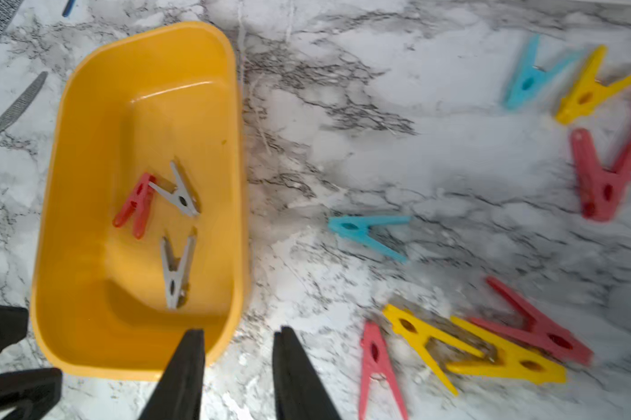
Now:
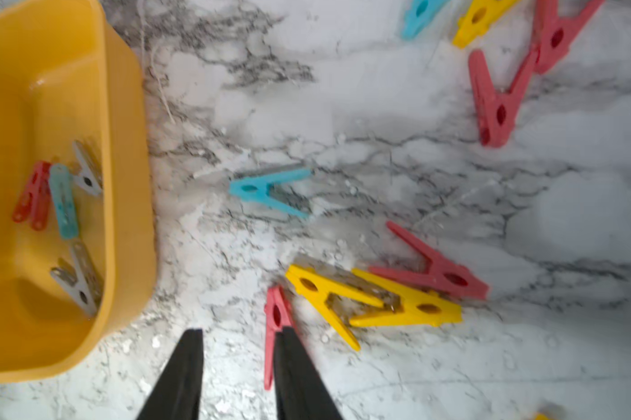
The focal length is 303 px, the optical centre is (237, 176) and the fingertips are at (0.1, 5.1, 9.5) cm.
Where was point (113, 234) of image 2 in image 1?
[241, 247]
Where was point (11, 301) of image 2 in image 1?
[99, 300]
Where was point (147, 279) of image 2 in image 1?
[246, 296]
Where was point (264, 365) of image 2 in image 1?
[355, 397]
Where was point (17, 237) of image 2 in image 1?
[108, 241]
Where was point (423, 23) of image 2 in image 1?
[527, 96]
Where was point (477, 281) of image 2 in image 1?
[582, 346]
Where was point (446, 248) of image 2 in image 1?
[546, 310]
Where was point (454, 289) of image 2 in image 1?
[558, 350]
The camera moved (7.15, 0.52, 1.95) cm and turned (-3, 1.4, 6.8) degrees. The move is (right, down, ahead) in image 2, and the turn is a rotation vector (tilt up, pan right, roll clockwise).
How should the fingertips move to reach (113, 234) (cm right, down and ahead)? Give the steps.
Same point in image 1: (241, 247)
Lens distortion: small
With the camera's turn undone = (241, 247) rotated by (3, -1.4, -6.8) degrees = (241, 230)
Disparity in x = 241 - 113 = 128 px
Pixels from centre = 241 - 237 = 4 px
Depth = (focal length * move right - pixels from centre * move ahead) / disparity = (303 * 7.15 - 4 * 1.95) / 128 = (2166.45 - 7.8) / 128 = 2158.65 / 128 = 16.9 cm
Right of the camera: about -6.9 cm
Down from the camera: about 3.0 cm
From the fingertips = (right, down, depth) - fingertips = (-6.9, 3.0, 16.9) - (0.1, 5.1, 9.5) = (-7.0, -2.1, 7.4) cm
Between the fingers? no
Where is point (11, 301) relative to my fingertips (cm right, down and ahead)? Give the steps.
Same point in image 1: (99, 300)
Lens distortion: small
With the camera's turn undone = (99, 300) rotated by (3, -1.4, -6.8) degrees = (108, 299)
Disparity in x = 108 - 11 = 97 px
Pixels from centre = 108 - 237 = -129 px
Depth = (focal length * move right - pixels from centre * move ahead) / disparity = (303 * 7.15 - (-129) * 1.95) / 97 = (2166.45 - (-251.55)) / 97 = 2418 / 97 = 24.9 cm
Right of the camera: about -18.6 cm
Down from the camera: about 9.6 cm
From the fingertips = (right, down, depth) - fingertips = (-18.6, 9.6, 24.9) - (0.1, 5.1, 9.5) = (-18.7, 4.5, 15.4) cm
Between the fingers? no
